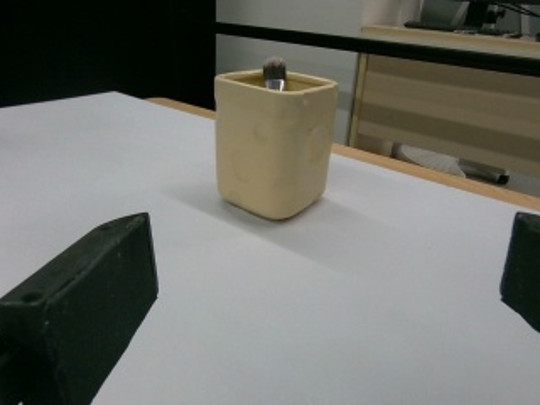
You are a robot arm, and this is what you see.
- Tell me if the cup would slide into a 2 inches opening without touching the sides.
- No
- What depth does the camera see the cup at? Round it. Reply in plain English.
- Close to 11 inches.
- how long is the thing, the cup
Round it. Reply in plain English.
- Probably 6 inches.
